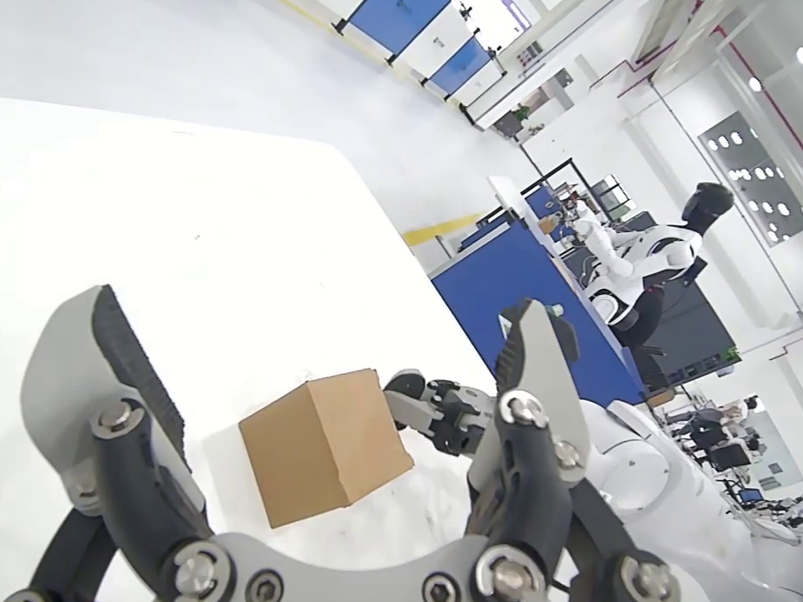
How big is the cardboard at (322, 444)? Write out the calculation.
Real span: about 10.8 cm
Edges: (252, 467), (393, 423)
Span in pixels = sqrt((393 - 252)^2 + (467 - 423)^2) = 148 px
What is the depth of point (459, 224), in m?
3.81
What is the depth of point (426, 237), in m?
2.97
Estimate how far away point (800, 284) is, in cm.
555.3
